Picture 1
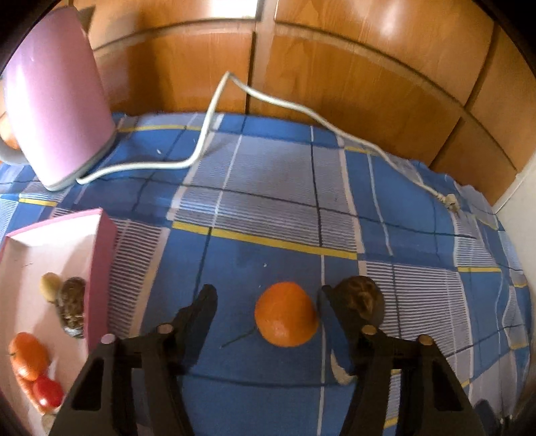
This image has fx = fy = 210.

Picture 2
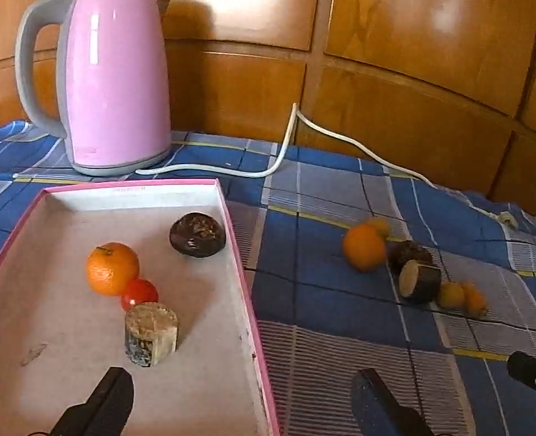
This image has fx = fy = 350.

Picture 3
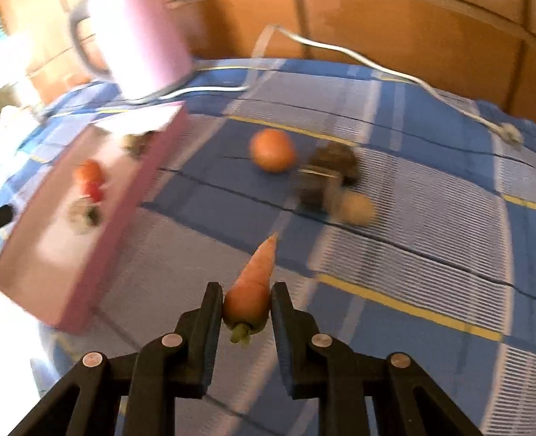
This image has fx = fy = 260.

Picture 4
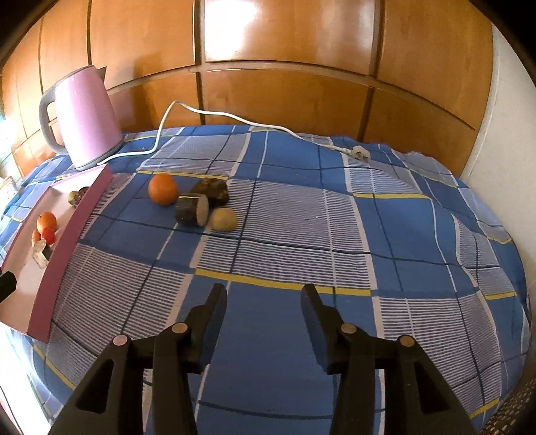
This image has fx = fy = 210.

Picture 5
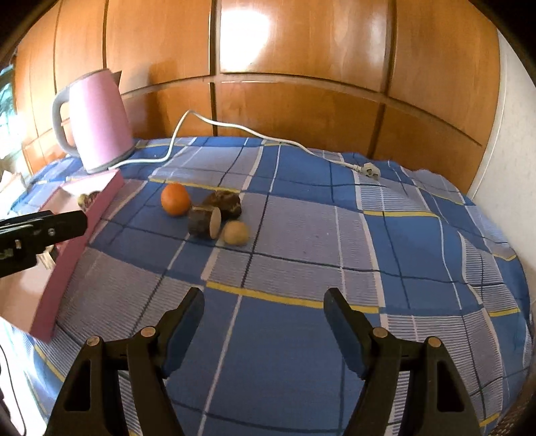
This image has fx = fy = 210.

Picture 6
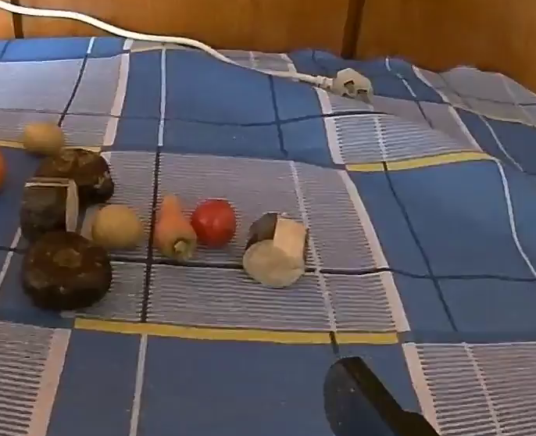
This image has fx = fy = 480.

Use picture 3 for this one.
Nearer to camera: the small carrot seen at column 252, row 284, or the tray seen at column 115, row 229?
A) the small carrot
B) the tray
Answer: A
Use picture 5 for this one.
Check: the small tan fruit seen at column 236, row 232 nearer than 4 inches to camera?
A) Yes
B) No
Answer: B
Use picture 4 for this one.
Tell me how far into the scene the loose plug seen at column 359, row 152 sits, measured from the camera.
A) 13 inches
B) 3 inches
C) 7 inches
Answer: A
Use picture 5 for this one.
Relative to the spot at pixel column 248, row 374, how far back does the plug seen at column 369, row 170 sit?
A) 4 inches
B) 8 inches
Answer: B
